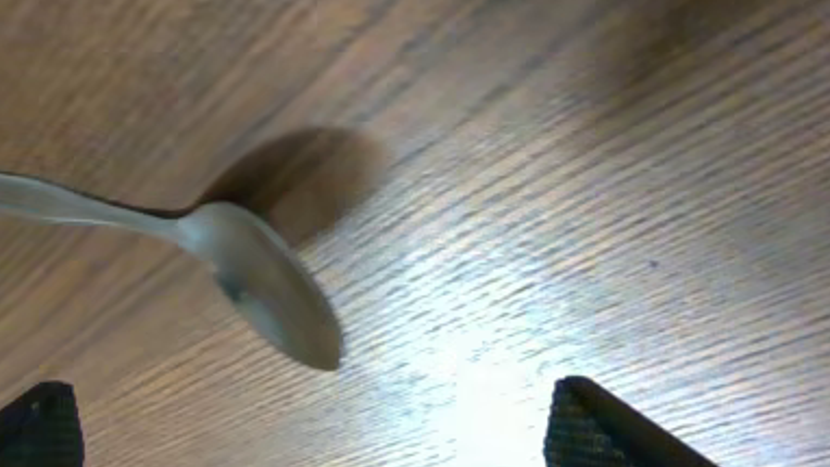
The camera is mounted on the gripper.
Question: What's the straight-line gap from fingertip to the spoon located at (266, 283)? Reply in plain English.
Answer: About 0.035m from the spoon located at (266, 283).

